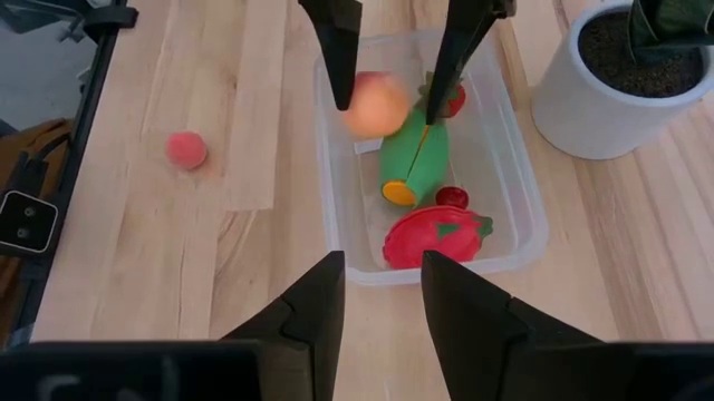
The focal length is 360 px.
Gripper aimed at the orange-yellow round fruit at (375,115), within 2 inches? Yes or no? Yes
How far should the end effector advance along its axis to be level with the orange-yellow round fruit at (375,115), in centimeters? 16 centimeters
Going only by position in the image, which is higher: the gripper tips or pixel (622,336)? The gripper tips
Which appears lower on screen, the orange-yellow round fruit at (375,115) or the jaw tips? The jaw tips
